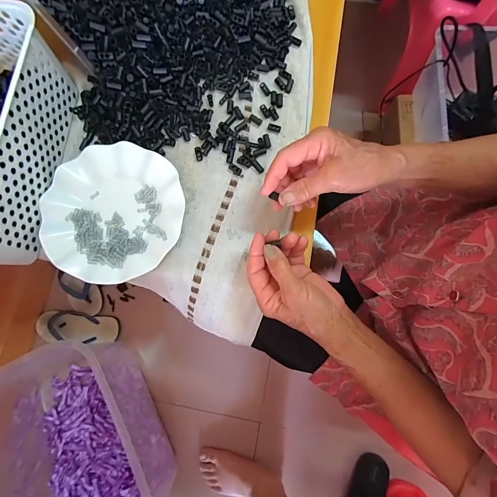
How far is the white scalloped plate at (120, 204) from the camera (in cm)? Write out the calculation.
Endpoints: (39, 206), (185, 206)
Actual size ≈ 19.4 cm
Size in the image = 185 - 39 = 146 px
Focal length ≈ 290 px
Distance from the camera = focal length * actual size / size in the image = 290 * 19.4 / 146 = 38.5 cm
